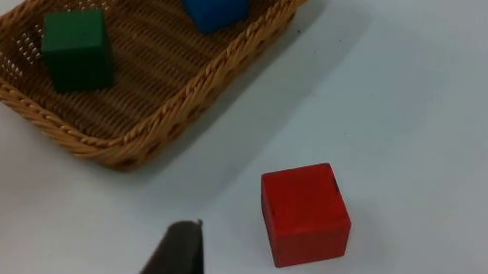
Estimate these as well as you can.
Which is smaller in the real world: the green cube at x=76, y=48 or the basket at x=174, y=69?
The green cube.

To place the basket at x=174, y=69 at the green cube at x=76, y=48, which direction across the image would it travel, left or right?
Left.

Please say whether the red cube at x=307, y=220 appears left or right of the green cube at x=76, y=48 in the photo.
Right.

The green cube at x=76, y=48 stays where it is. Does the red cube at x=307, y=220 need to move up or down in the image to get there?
Up.

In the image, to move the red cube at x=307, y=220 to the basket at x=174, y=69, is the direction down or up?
Up.

